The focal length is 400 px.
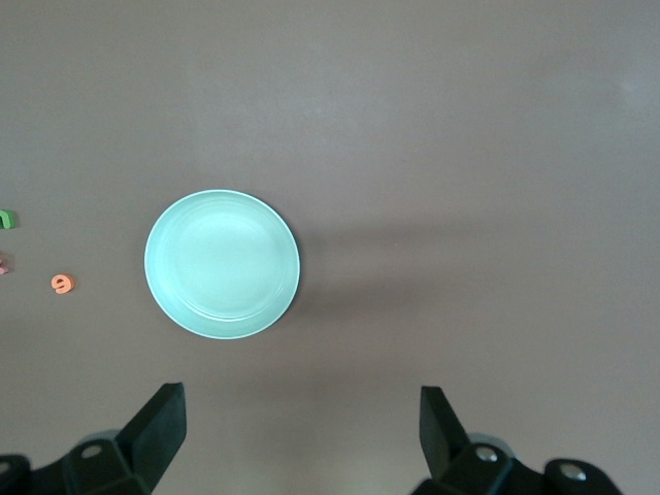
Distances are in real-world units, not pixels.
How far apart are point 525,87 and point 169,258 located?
0.508 meters

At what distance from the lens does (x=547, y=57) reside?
19.37 inches

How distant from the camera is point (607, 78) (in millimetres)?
498

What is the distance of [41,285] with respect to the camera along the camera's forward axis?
540mm

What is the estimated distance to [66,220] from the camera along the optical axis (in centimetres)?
52.3

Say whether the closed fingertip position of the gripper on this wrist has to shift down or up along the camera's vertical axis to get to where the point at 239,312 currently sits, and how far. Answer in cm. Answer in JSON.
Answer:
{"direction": "down", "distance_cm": 2.7}

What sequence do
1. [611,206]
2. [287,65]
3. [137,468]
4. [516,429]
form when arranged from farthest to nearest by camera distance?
[516,429], [611,206], [287,65], [137,468]

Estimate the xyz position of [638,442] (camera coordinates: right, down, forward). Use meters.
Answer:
(0.458, 0.290, 0.592)

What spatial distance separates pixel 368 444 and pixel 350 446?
2.8 centimetres

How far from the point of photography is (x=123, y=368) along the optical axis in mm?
565

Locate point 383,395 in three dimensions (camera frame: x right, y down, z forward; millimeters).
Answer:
(73, 212, 577)

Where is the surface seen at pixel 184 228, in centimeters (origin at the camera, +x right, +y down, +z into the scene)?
(-19.4, -2.7, 52.1)

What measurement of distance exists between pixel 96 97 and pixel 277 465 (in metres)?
0.567

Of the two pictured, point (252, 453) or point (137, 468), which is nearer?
point (137, 468)

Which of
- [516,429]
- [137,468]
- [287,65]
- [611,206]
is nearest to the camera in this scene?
[137,468]

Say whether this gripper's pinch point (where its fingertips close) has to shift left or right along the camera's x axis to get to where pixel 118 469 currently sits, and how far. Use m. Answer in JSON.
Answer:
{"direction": "left", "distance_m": 0.044}

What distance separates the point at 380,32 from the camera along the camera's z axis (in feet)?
1.586

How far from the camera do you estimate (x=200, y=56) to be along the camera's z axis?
1.593 ft

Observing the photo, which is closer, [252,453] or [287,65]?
[287,65]

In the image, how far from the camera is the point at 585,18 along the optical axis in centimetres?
48.4

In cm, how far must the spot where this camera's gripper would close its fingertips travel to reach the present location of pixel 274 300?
37.7

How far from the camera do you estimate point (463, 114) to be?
0.504 m

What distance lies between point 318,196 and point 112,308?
32.4 cm

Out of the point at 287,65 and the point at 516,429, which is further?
the point at 516,429

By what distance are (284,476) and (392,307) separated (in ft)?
1.021

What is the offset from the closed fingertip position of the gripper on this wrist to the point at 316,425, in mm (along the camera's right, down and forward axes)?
(-14, 200, 421)

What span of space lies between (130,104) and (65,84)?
8.2 centimetres
